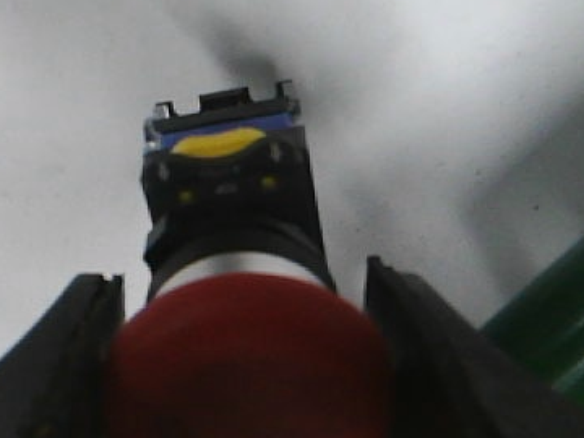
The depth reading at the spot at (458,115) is 199mm.
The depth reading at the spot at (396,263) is 214mm.
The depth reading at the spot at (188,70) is 182mm.
